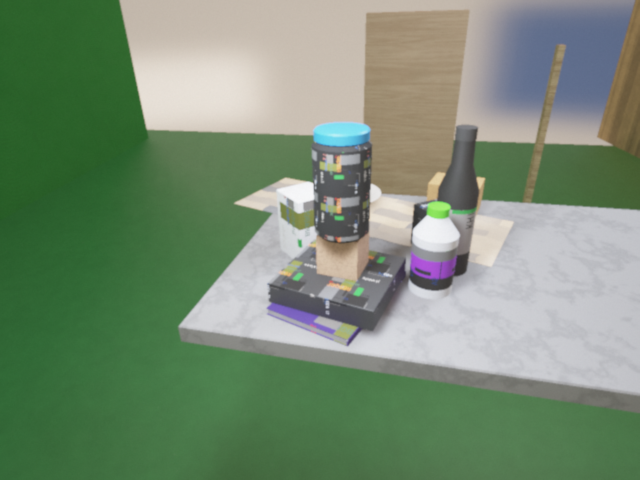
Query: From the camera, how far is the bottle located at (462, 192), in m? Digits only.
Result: 0.610
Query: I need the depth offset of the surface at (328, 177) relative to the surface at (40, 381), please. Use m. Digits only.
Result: -1.229
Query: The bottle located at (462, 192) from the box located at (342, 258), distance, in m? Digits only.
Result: 0.202
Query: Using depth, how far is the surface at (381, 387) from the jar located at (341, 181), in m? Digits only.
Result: 1.351
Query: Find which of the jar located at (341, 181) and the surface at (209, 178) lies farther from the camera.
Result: surface at (209, 178)
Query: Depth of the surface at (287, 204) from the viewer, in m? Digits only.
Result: 0.695
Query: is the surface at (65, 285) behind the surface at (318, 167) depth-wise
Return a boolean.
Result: true
